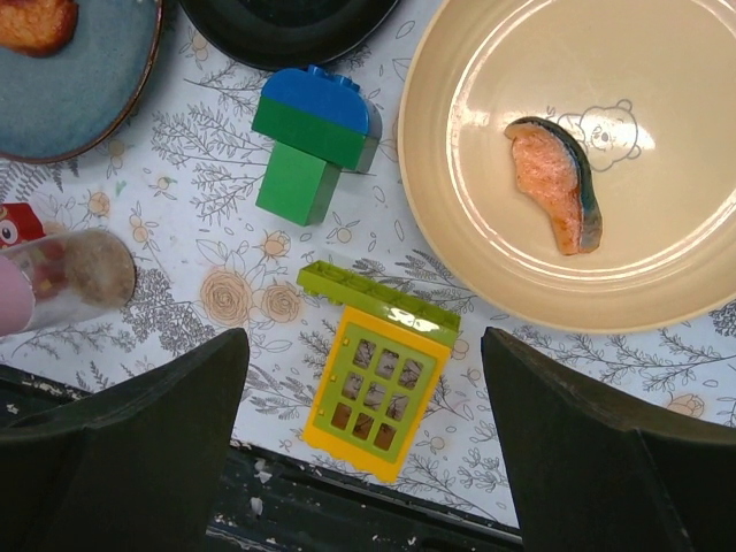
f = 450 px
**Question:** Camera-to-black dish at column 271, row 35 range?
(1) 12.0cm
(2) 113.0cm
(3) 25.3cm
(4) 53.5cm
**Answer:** 3

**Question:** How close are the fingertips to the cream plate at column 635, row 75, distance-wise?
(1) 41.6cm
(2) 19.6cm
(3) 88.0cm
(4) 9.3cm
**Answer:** 2

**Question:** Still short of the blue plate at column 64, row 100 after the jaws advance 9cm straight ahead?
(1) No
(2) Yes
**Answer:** 2

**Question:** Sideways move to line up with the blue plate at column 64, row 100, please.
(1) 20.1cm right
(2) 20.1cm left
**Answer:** 2

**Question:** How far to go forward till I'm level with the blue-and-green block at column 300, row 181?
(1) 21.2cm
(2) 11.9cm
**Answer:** 2

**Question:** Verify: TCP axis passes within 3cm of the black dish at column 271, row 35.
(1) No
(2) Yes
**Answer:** 1

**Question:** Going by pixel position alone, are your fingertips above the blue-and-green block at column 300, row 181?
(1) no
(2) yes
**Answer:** 1

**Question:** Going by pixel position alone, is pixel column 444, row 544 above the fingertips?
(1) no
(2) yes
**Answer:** 1

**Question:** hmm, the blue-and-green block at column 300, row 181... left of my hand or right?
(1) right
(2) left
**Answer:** 2

